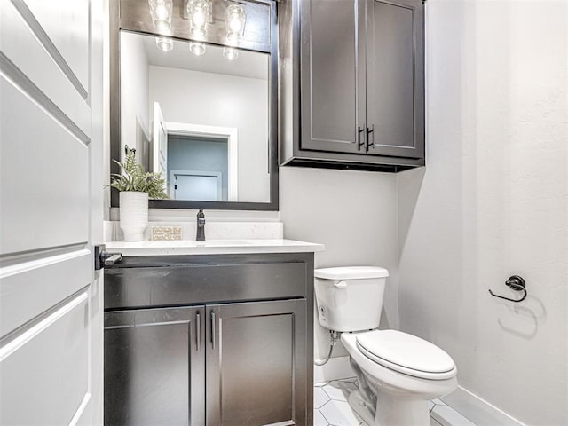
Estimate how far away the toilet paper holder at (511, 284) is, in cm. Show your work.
Edge pixels: (488, 290), (527, 290)
Actual size ≈ 16.7 cm
Size in pixels = 527 - 488 = 39 px
Focal length ≈ 310 px
Distance from the camera = focal length · actual size / size in pixels = 310 · 16.7 / 39 = 132.7 cm
